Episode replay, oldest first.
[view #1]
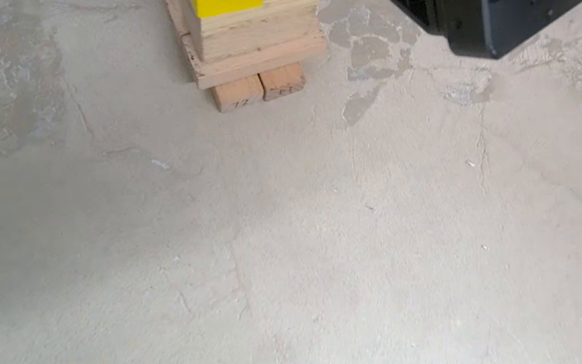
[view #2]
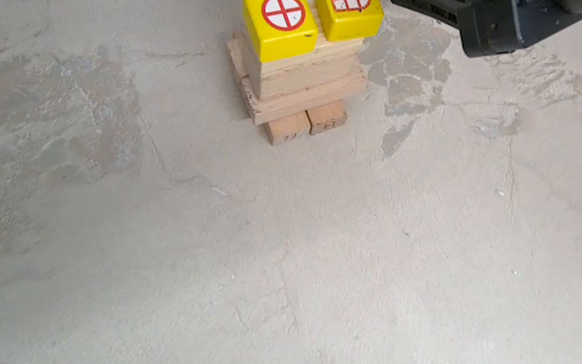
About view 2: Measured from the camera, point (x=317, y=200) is 30 cm away.
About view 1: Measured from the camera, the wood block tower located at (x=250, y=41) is 25 cm away.
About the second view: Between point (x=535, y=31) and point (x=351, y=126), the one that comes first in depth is point (x=535, y=31).
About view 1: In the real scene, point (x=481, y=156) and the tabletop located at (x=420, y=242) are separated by 7 cm, point to point.
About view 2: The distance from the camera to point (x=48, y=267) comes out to 28 cm.
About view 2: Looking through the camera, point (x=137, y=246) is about 29 cm away.
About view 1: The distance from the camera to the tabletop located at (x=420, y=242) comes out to 28 cm.
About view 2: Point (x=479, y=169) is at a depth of 32 cm.
